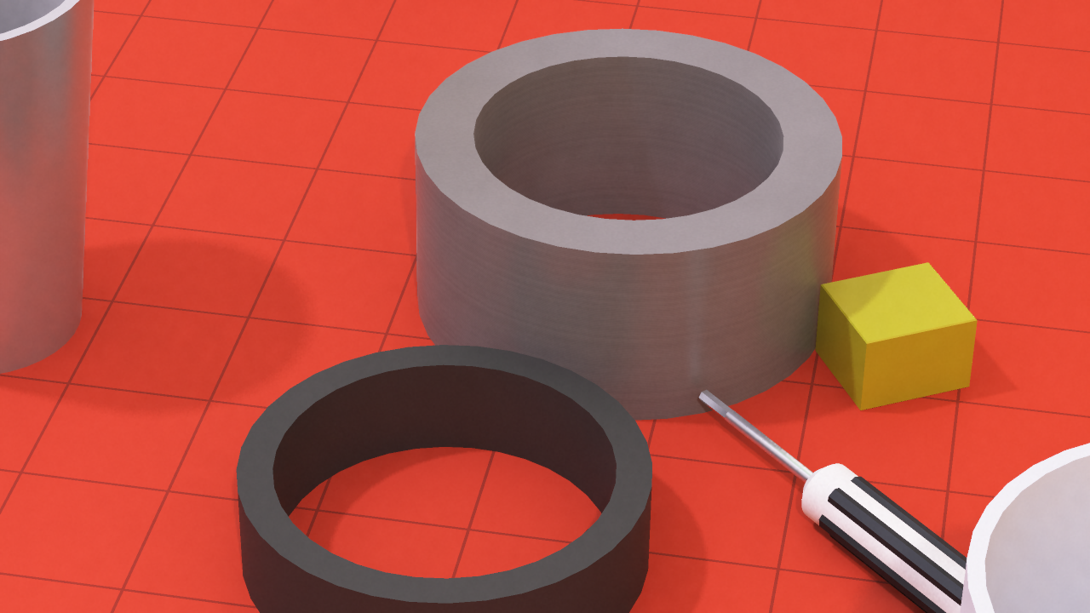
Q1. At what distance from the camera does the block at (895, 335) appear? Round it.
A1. 0.69 m.

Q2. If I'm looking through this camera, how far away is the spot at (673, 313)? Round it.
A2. 0.68 m.

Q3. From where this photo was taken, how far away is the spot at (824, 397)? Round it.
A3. 0.71 m.

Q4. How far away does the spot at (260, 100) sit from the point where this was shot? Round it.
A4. 0.82 m.

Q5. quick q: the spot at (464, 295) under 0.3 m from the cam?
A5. No.

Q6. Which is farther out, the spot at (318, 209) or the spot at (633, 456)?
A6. The spot at (318, 209).

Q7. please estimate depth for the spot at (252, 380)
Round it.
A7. 0.71 m.

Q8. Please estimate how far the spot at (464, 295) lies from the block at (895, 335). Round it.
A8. 0.10 m.

